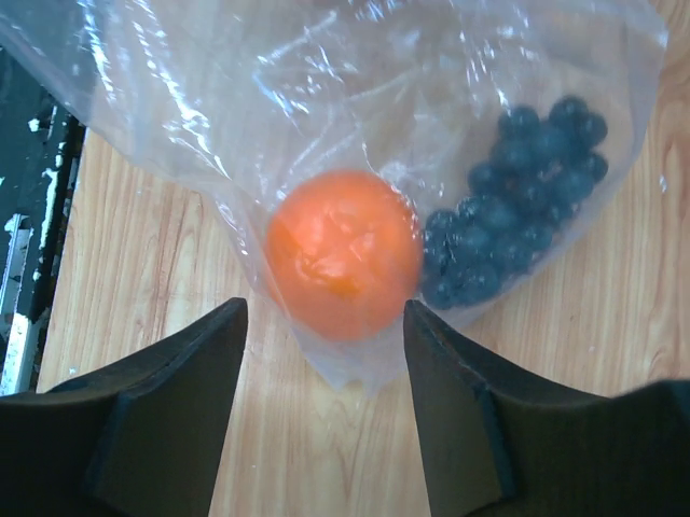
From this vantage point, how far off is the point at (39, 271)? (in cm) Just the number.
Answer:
24.9
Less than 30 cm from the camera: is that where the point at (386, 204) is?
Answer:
Yes.
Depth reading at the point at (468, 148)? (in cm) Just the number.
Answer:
25.3
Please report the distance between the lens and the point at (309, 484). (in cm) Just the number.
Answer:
23.7
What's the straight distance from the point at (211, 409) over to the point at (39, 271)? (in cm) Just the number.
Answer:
20.4
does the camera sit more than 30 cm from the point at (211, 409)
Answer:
No.
